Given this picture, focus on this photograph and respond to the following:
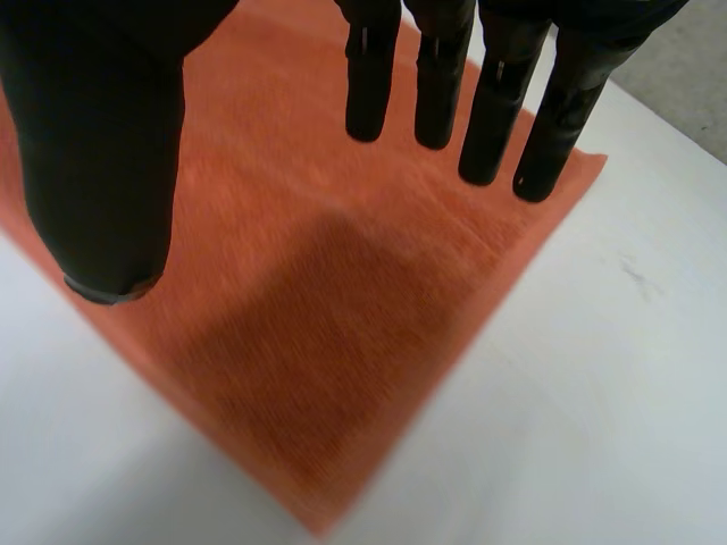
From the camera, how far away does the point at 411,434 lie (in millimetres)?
198

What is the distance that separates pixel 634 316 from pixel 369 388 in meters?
0.200

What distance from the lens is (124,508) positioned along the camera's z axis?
15.8cm

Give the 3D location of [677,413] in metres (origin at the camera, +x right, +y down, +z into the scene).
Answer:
(0.184, 0.084, 0.256)

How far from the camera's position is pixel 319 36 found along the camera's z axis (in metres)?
0.386

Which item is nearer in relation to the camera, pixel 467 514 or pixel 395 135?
pixel 467 514

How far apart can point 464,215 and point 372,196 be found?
0.213 ft

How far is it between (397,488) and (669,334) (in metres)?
0.229

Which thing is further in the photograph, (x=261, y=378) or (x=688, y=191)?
(x=688, y=191)

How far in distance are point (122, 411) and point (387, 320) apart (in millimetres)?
127

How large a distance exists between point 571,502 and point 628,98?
581 millimetres

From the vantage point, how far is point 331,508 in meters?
0.174

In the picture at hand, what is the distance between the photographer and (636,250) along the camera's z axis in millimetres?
348

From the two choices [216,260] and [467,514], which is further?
[216,260]

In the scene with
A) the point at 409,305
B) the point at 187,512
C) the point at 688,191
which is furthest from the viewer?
the point at 688,191

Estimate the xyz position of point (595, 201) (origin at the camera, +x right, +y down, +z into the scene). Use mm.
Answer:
(198, -57, 373)

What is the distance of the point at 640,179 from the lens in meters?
0.434

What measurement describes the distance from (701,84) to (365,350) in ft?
1.983

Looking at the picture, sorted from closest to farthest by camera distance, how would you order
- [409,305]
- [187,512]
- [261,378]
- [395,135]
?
[187,512], [261,378], [409,305], [395,135]

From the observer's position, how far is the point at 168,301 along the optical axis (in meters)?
0.211

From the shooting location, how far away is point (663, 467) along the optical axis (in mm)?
230

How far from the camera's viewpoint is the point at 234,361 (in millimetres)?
200

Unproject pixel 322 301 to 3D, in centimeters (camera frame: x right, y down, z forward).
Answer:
(-1.9, 1.7, 23.2)
